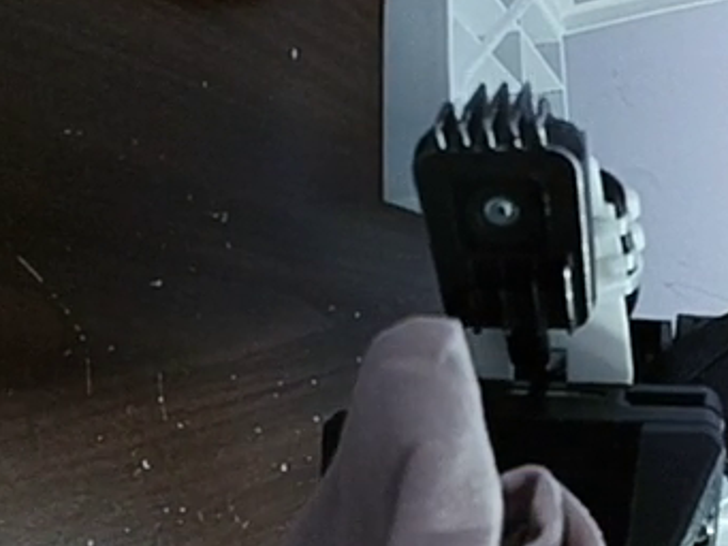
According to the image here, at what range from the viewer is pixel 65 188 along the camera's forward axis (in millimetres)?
242

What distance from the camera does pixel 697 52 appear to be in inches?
31.63

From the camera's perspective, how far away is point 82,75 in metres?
0.250

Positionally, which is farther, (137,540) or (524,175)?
(137,540)

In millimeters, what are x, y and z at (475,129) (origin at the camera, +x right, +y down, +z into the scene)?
(24, -32, 154)

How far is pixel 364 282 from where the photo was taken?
42.7cm

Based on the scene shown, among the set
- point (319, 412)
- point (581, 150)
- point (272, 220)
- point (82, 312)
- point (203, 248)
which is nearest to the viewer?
point (581, 150)

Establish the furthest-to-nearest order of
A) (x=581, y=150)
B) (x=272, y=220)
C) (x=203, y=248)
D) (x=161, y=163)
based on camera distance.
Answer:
(x=272, y=220) > (x=203, y=248) > (x=161, y=163) > (x=581, y=150)

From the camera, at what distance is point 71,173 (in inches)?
9.64

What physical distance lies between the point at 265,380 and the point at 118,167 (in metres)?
0.126

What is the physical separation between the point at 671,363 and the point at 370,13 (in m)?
0.322

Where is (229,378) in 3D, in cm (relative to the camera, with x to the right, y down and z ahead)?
(-6.0, 4.6, 31.4)

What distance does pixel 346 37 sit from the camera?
42.7 centimetres

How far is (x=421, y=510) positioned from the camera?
0.261ft

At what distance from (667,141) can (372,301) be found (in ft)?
1.837

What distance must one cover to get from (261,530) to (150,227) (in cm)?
14.8

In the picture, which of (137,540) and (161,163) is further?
(161,163)

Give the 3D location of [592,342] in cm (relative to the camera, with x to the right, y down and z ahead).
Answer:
(6.0, 1.8, 18.2)

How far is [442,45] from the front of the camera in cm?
45.0

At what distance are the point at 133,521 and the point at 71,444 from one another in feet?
0.138

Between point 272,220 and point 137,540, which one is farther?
point 272,220

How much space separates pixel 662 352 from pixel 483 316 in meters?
0.095

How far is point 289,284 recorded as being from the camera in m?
0.362
